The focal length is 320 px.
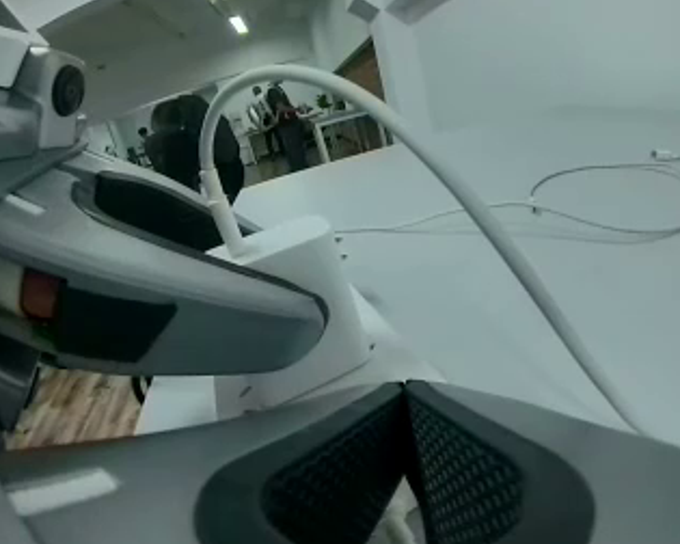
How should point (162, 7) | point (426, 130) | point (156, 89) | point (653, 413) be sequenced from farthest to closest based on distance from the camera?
1. point (156, 89)
2. point (162, 7)
3. point (426, 130)
4. point (653, 413)

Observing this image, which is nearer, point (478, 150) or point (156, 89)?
point (478, 150)

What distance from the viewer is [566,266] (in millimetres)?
190

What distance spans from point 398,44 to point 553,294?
8.474 ft

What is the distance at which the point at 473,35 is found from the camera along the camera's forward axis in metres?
1.29

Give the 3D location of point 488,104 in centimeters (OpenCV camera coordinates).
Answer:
(75.2, -86.8, 141.3)

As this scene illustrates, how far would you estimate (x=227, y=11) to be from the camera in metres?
4.20

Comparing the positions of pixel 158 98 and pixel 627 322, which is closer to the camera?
pixel 627 322

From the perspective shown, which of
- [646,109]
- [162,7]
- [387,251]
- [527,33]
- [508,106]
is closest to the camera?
[387,251]

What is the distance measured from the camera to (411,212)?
0.36 meters

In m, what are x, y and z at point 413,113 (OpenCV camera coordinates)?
(0.547, -1.252, 2.311)

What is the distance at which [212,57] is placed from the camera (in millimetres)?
4544

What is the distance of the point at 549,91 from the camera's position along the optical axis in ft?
3.14

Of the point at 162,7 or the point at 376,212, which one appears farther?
the point at 162,7

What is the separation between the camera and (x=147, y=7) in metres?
3.39

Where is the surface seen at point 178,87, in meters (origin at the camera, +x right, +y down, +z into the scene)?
(-2.760, -2.864, 4.681)

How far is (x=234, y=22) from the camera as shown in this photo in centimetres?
428.9

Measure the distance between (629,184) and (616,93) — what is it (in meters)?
0.81

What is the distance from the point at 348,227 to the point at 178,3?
5549 millimetres

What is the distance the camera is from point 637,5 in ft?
1.50

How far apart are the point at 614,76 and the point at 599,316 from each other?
3.423ft

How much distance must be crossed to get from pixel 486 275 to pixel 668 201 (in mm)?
207

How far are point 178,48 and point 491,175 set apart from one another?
592.4 cm
